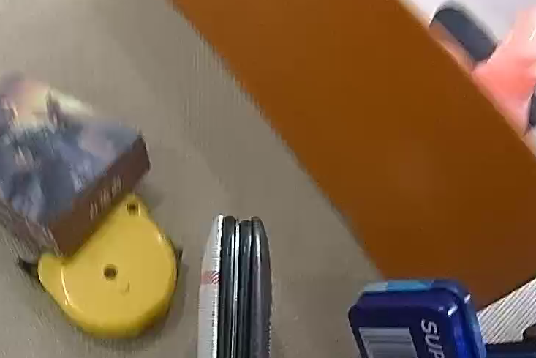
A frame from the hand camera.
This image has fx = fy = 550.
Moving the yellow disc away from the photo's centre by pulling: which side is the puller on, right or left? left
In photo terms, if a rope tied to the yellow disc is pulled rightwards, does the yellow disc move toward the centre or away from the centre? toward the centre
